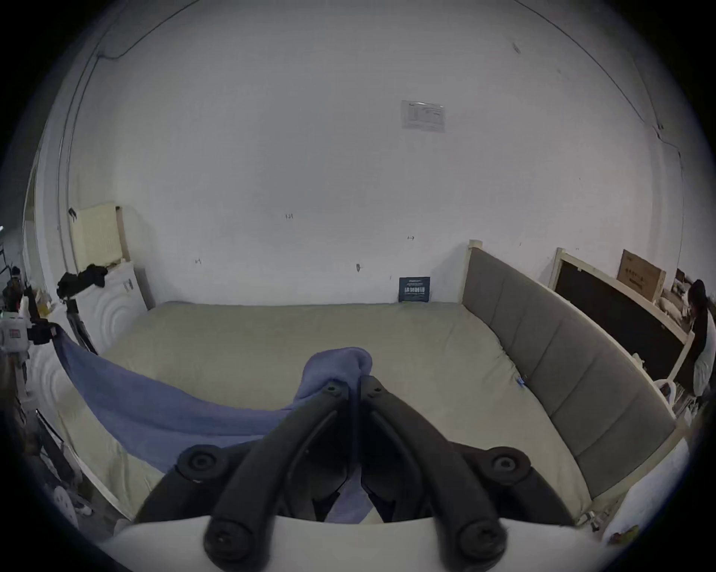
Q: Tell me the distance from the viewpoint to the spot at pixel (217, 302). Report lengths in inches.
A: 45.8in
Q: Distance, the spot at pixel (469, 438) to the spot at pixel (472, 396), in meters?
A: 0.139m
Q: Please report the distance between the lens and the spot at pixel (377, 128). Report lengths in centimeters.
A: 82.8cm
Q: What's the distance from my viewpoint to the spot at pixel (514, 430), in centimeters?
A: 38.1cm
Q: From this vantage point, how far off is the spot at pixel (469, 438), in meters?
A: 0.409m
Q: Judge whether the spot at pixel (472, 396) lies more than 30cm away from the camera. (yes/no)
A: yes
